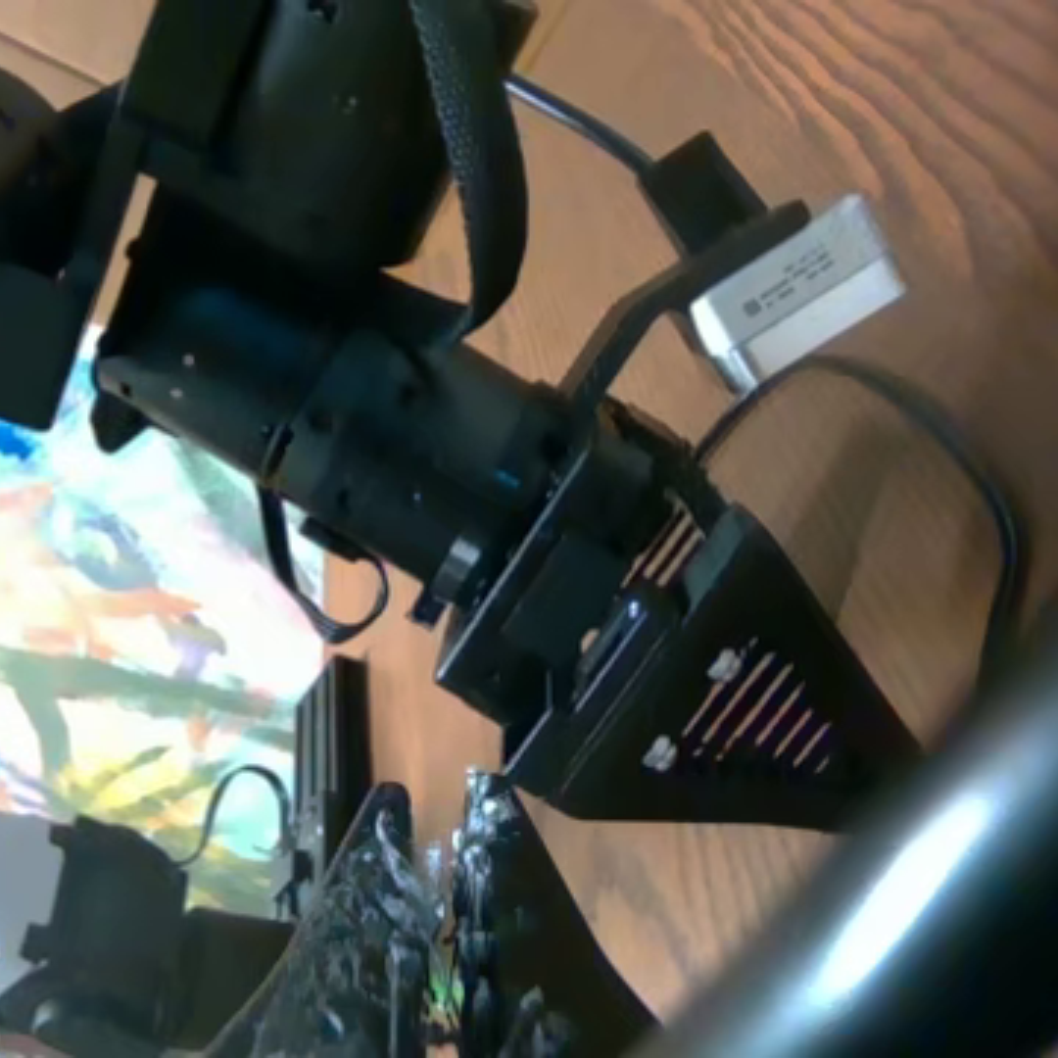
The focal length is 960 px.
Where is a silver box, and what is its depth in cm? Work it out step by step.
Pixel: (797, 280)
Edge pixels: (706, 349), (884, 239)
Size in pixels = sqrt((884 - 706)**2 + (349 - 239)**2) = 209 px
Actual size ~ 4.2 cm
Distance from the camera = focal length * actual size / size in pixels = 960 * 4.2 / 209 = 19.3 cm
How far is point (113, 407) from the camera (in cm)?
22.5
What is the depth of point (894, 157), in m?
0.324
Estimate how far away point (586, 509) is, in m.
0.187
